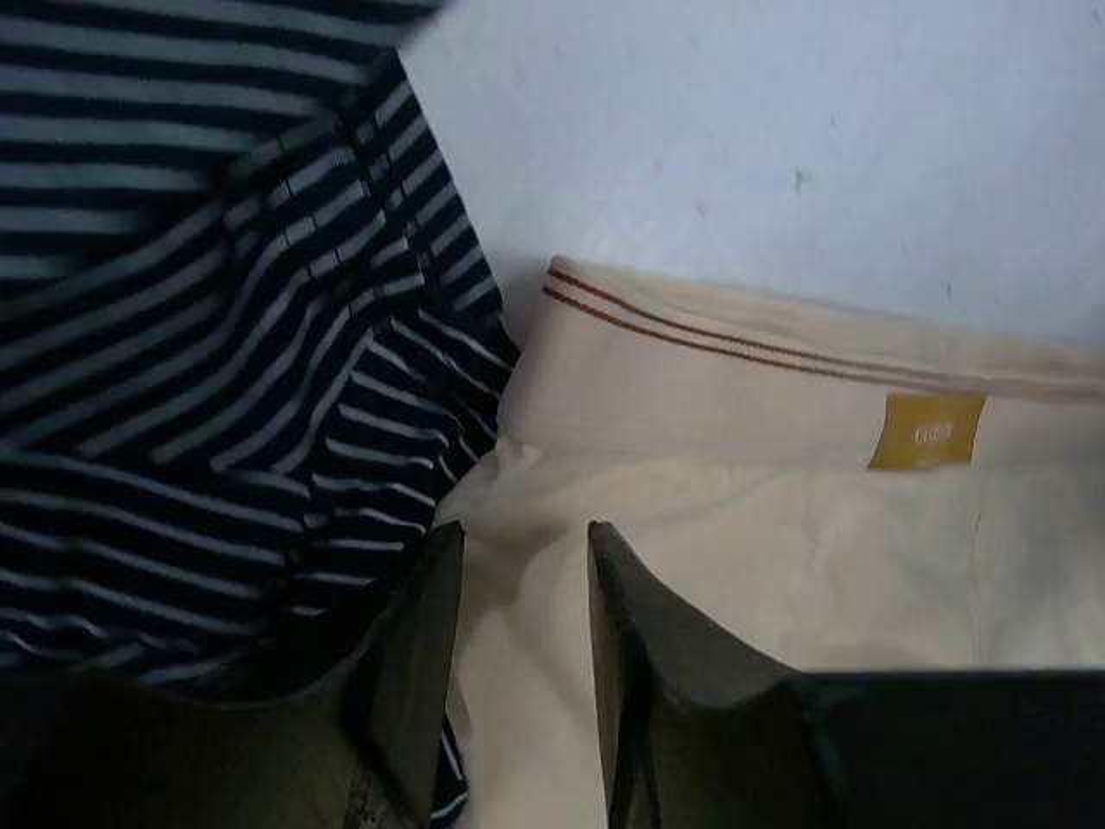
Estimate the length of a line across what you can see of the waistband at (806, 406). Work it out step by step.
Physical span ≈ 4.5 cm
Endpoints: (797, 465), (824, 307)
Span in the image = √((824 − 797)² + (465 − 307)²) = 160 px
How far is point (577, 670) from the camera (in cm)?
17.4
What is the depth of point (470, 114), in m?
0.135
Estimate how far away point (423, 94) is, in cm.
13.0
